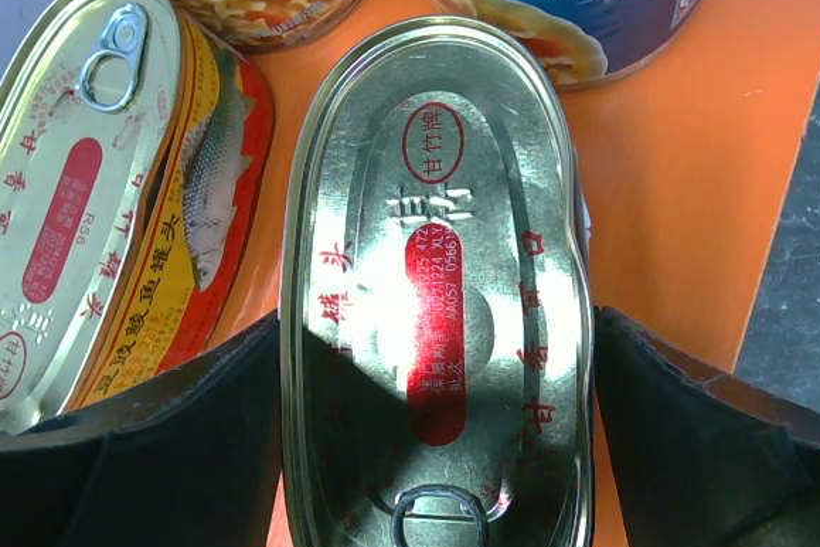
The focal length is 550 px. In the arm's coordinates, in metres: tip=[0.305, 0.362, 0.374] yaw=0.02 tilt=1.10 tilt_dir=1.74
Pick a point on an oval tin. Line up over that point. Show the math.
Oval tin: pixel (435, 305)
Spot straight below the gripper: (446, 326)
Offset right in the picture ≈ 0.009 m
Offset up in the picture ≈ 0.002 m
Picture right, in the arm's axes = (cos(yaw), sin(yaw)) = (cos(0.02), sin(0.02)) = (1.000, 0.020)
Picture up, in the arm's axes = (-sin(yaw), cos(yaw)) = (-0.020, 1.000)
Move = offset right × picture right + offset up × picture up = 0.009 × (1.000, 0.020) + 0.002 × (-0.020, 1.000) = (0.009, 0.002) m
New position = tip + move = (0.305, 0.362) + (0.009, 0.002) = (0.314, 0.364) m
Length of the move = √(0.009² + 0.002²) = 0.009 m
Lined up to begin with (within 0.02 m)? 0.009 < 0.02, so yes
